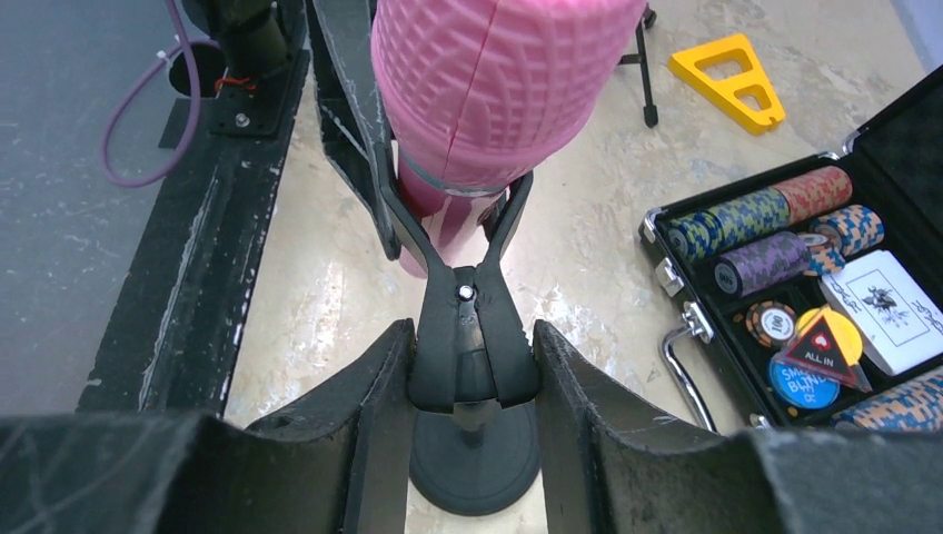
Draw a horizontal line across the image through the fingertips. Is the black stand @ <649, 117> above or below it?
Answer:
Above
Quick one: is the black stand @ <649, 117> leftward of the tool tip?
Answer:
Nope
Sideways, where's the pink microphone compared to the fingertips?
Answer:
Right: 0.4cm
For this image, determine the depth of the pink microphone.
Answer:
8.9cm
